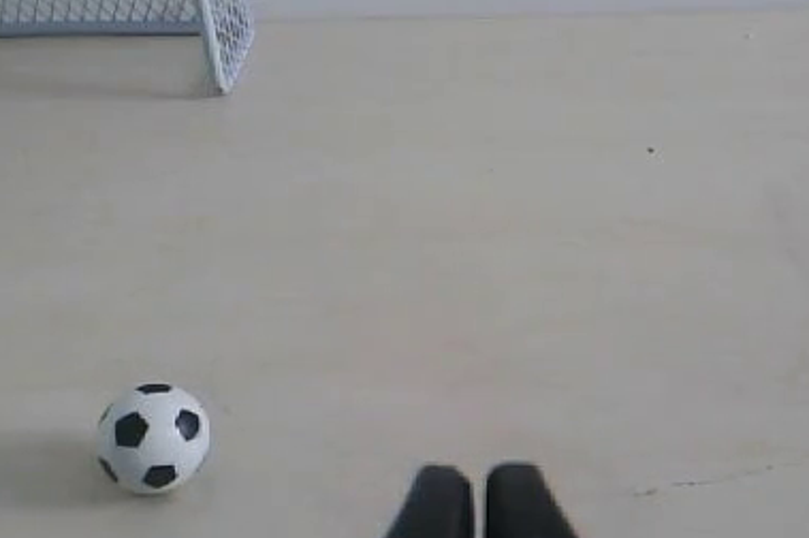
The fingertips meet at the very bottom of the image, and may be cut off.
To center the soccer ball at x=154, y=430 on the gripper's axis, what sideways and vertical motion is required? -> 10.4 centimeters left and 9.8 centimeters down
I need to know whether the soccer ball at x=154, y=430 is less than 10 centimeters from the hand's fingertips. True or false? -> False
